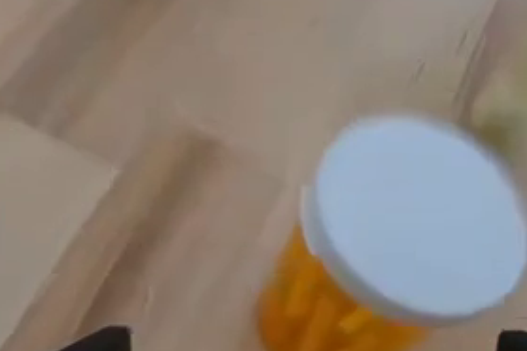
true width of the white cap at (410, 206): 45 mm
depth at the white cap at (410, 206): 120 mm
